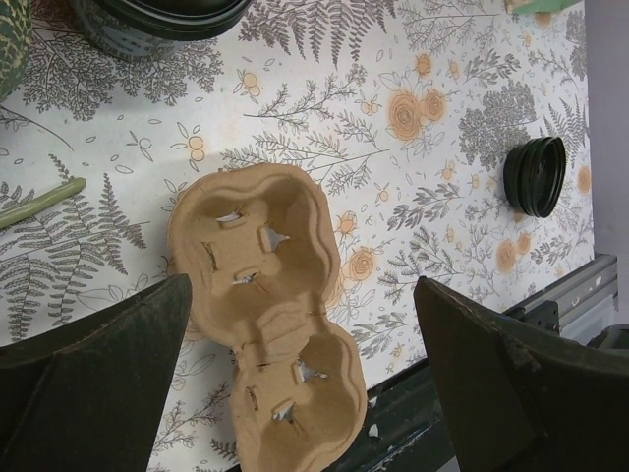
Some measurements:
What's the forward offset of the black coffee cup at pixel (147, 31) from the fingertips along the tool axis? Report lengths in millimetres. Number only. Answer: 79
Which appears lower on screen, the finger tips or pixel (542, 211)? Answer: the finger tips
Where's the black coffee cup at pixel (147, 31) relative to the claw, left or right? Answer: left
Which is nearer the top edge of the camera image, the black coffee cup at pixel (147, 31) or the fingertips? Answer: the black coffee cup at pixel (147, 31)
